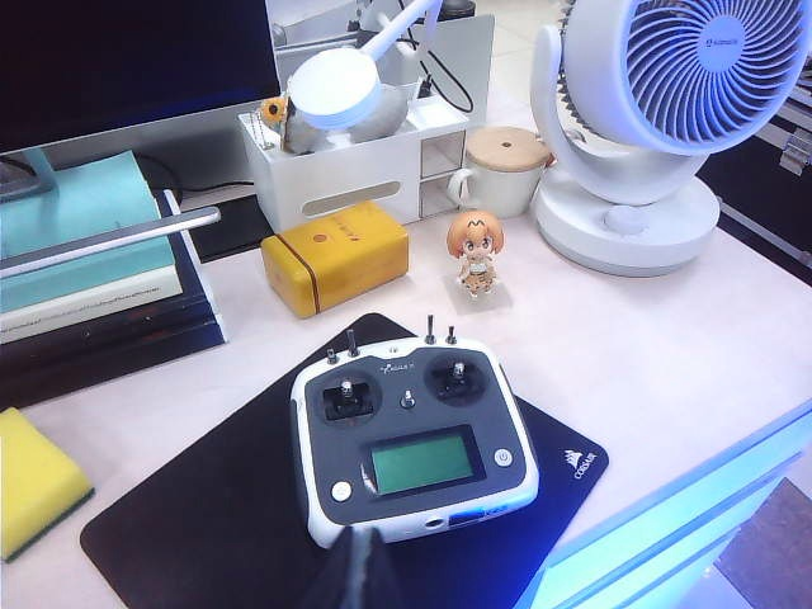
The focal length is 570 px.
For someone facing the lens head-on, which arm, right or left, could reach the sponge without crossing their body?

right

Seen from the camera, does reaching the controller from its left put the hand between the sponge and the controller?

yes

